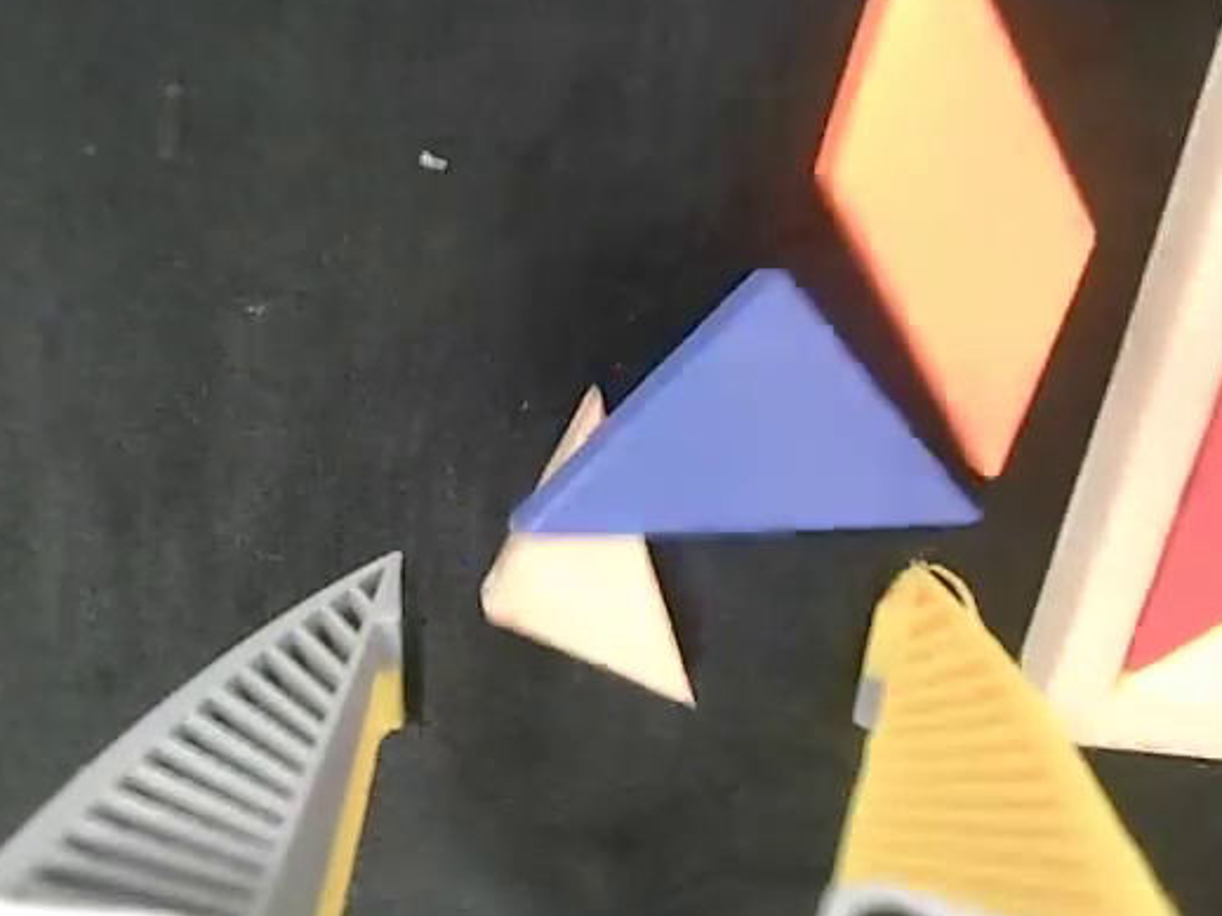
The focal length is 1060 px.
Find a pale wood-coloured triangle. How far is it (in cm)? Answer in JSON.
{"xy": [580, 596], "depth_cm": 15.3}
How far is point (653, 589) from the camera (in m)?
0.153
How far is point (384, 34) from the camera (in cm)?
13.8
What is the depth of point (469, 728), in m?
0.171
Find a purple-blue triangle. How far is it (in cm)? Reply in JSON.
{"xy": [759, 432], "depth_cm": 14.4}
